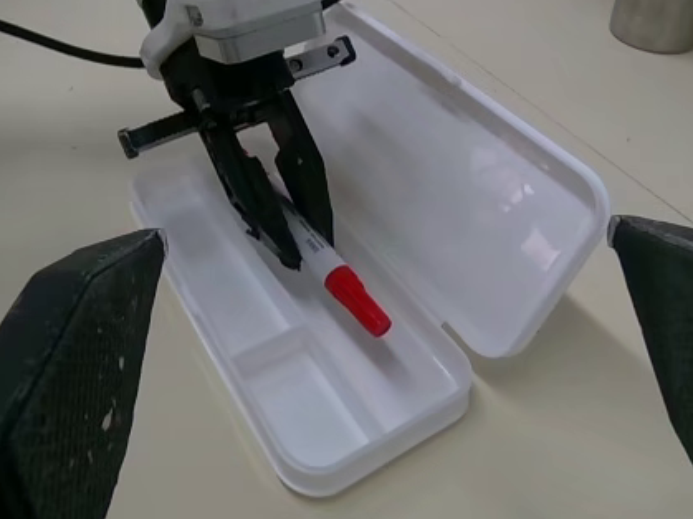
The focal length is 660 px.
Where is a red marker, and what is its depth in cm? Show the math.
Pixel: (323, 261)
Opposite edges: (288, 224), (386, 330)
Size in the image = sqrt((386 - 288)**2 + (330 - 224)**2) = 144 px
True size ~ 6.3 cm
Distance from the camera = focal length * true size / size in the image = 660 * 6.3 / 144 = 28.9 cm
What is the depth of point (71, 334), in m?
0.069
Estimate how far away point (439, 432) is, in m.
0.254
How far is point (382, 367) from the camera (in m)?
0.275
